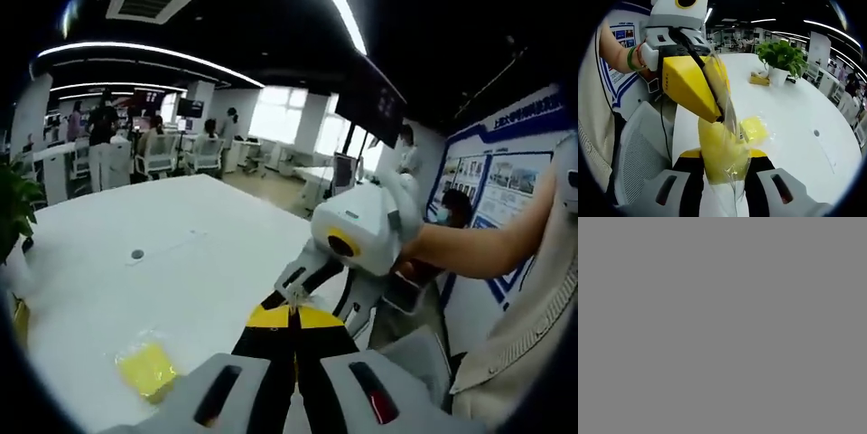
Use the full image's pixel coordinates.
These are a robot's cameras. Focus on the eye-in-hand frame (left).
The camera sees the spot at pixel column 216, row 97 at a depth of 5.62 m.
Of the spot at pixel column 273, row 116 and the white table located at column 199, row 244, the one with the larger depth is the spot at pixel column 273, row 116.
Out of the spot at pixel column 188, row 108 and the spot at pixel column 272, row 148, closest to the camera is the spot at pixel column 188, row 108.
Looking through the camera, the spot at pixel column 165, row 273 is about 0.39 m away.
